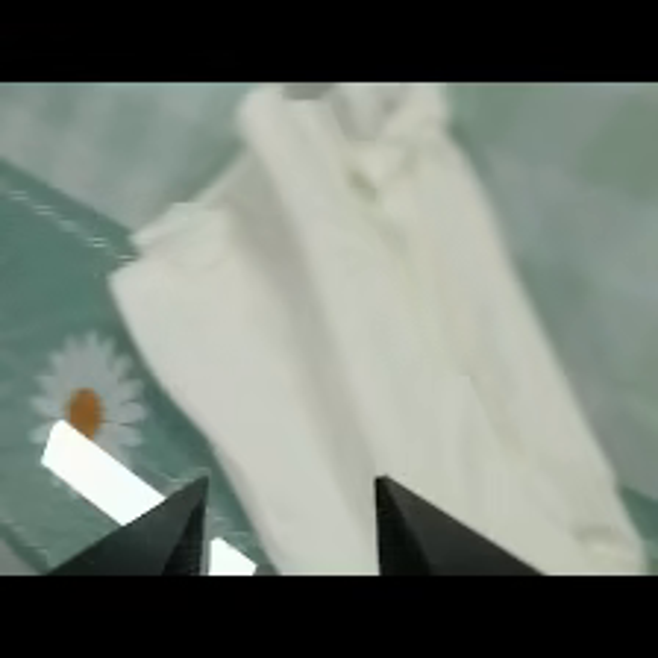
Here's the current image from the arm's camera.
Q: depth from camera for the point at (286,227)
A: 385 millimeters
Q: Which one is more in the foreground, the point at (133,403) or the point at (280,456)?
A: the point at (280,456)
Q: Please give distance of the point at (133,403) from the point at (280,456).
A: 138 millimeters
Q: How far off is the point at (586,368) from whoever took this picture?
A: 309 millimeters
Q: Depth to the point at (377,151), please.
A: 355 millimeters
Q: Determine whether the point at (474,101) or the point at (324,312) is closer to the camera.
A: the point at (474,101)
